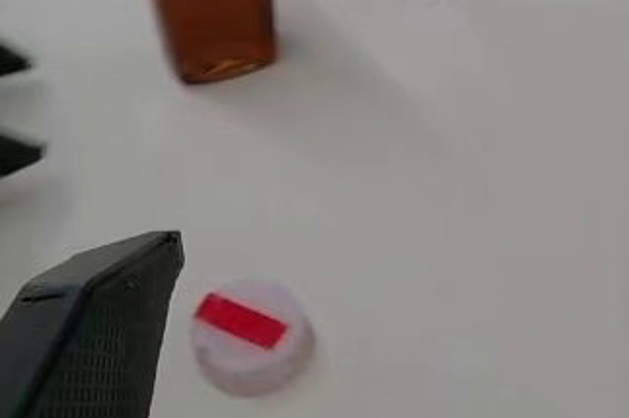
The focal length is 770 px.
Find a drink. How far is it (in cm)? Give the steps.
Location: (215, 6)
Opposite edges: (160, 20), (270, 11)
Span in the image = √((270 − 160)² + (20 − 11)²) = 110 px
Physical span ≈ 5.4 cm
Distance from the camera = focal length × physical span ÷ span in the image = 770 × 5.4 ÷ 110 = 37.8 cm
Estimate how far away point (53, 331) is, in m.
0.068
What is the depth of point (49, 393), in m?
0.063
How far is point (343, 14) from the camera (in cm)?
43.4
